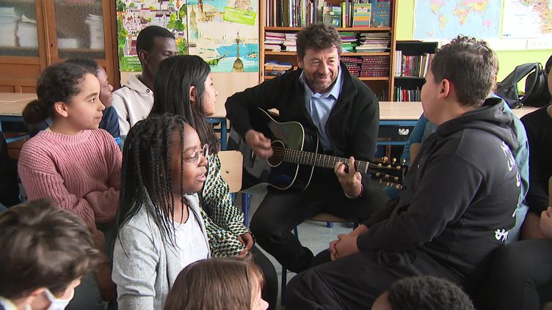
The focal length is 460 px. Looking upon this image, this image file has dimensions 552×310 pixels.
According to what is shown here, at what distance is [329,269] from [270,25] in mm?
3690

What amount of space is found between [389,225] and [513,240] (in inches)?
21.3

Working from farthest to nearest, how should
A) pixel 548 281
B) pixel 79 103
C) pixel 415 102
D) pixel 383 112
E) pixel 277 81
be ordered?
pixel 415 102, pixel 383 112, pixel 277 81, pixel 79 103, pixel 548 281

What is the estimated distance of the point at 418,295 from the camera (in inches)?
36.1

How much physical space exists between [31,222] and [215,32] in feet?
13.2

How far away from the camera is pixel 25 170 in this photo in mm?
1437

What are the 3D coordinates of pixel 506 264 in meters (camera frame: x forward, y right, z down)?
(1.31, 0.66, 0.31)

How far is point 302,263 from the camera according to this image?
2037 mm

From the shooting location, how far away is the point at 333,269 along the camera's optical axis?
4.72ft

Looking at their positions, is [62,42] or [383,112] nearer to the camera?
[383,112]

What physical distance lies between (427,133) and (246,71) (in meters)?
2.97

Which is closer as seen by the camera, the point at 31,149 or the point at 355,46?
the point at 31,149

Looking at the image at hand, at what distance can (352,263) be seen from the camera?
4.67ft

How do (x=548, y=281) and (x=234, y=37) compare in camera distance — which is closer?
(x=548, y=281)

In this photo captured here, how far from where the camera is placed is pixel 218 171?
1.72 m

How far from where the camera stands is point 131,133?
4.32ft

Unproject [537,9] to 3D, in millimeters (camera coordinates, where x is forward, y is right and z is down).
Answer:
(5109, 2905, -1614)

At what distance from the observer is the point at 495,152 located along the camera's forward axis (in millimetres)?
1278

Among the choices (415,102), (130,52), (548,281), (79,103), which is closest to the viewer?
(548,281)

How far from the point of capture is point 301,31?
2.23m

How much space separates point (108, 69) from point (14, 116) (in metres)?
1.77

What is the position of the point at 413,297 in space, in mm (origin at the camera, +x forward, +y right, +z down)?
(924, 276, 286)

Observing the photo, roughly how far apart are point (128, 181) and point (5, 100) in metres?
3.02
